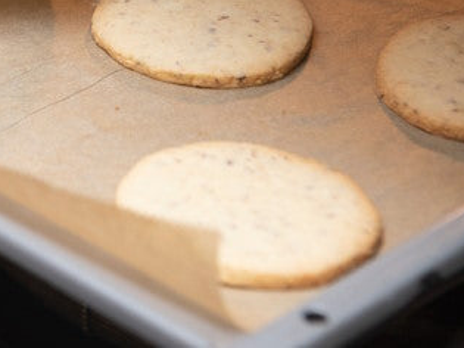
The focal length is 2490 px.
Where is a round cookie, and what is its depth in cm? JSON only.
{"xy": [258, 210], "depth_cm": 69.1}
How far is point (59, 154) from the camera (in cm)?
73.0
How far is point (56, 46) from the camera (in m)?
0.78
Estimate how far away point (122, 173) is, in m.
0.72
